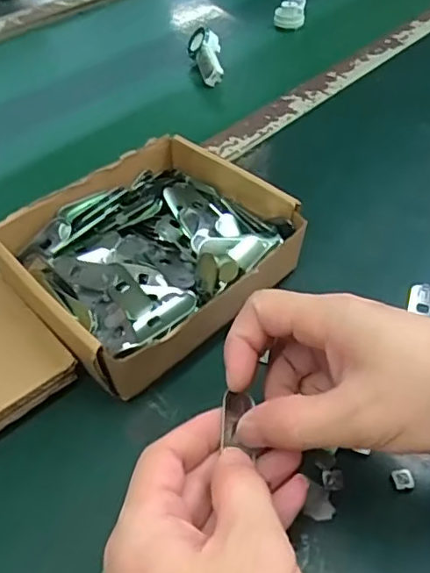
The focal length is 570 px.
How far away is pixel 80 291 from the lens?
38.1cm

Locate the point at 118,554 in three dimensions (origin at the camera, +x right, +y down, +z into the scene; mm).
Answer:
(-33, 90, 205)

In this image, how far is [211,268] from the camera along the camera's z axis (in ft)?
1.217

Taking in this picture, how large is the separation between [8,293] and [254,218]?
0.175 m

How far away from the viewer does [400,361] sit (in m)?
0.237

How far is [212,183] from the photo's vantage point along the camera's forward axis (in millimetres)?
430

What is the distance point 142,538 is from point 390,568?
5.59 inches

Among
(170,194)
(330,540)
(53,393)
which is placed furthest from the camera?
(170,194)

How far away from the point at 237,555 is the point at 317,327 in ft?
0.330

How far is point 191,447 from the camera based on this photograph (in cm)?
25.2

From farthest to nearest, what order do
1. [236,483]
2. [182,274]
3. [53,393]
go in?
1. [182,274]
2. [53,393]
3. [236,483]

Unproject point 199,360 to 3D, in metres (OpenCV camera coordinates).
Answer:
(-0.009, 0.045, 0.359)

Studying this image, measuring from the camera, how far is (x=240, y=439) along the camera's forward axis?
0.878ft

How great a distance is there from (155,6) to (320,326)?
2.305 ft

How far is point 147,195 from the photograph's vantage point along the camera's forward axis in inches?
16.59

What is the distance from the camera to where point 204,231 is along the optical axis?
397 millimetres

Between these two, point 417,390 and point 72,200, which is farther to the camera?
point 72,200

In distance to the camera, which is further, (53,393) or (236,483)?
(53,393)

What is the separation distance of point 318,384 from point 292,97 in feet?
1.214

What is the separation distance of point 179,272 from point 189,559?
21.0 centimetres

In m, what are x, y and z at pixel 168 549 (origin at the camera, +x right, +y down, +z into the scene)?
(-0.015, 0.086, 0.199)

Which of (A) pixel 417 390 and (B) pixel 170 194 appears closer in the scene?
(A) pixel 417 390

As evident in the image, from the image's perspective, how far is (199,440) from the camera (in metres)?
0.255
